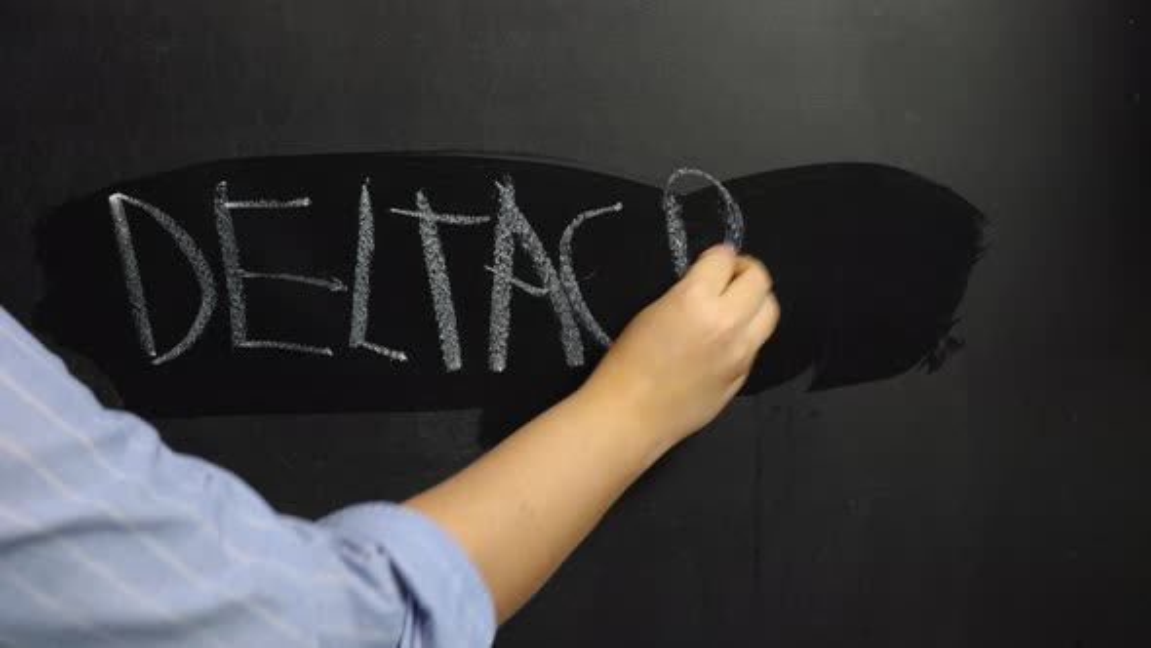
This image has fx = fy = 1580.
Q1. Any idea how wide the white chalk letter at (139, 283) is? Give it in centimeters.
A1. 5

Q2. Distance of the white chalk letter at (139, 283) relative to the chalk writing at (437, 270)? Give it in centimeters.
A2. 19

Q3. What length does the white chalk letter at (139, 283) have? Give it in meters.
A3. 0.11

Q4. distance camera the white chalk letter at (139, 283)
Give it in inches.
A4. 40

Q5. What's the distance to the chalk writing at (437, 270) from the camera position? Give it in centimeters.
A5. 102

